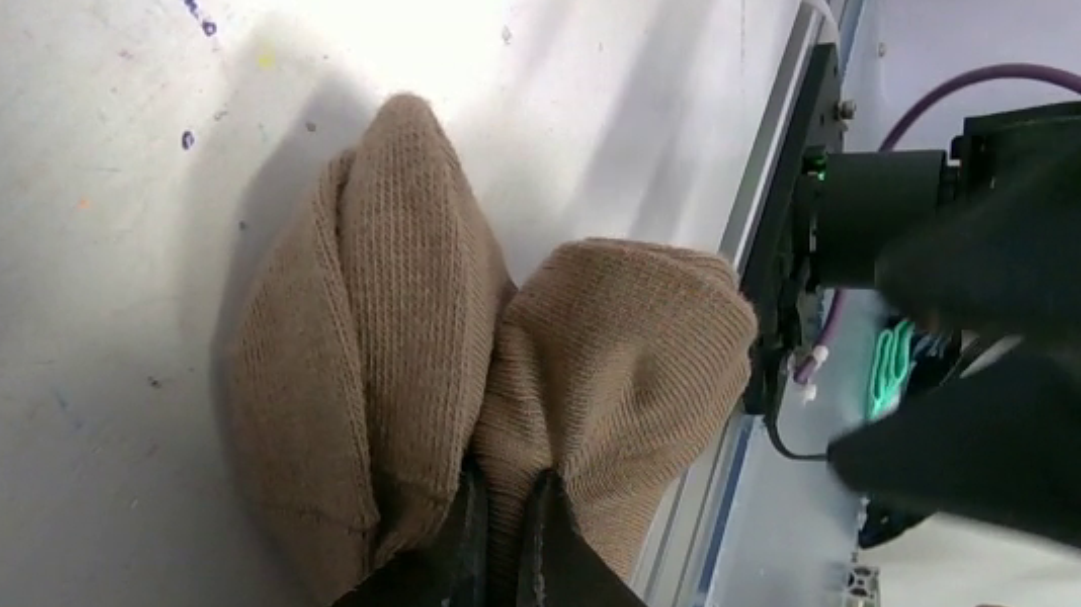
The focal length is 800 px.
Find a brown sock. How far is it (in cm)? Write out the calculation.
Location: (359, 361)
Edges: (300, 572), (429, 112)
Span in pixels = sqrt((429 - 300)^2 + (572 - 112)^2) = 478 px
Real span ≈ 7.1 cm
Depth = focal length * real span / span in pixels = 800 * 7.1 / 478 = 11.9 cm
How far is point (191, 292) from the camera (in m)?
0.10
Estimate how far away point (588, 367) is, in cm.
13.9
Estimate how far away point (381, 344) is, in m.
0.11
